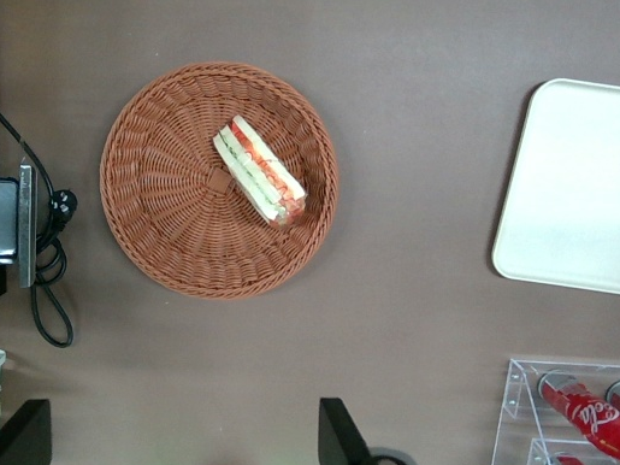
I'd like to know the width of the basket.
11.5 inches
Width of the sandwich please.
2.1 inches
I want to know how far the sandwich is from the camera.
20.9 inches
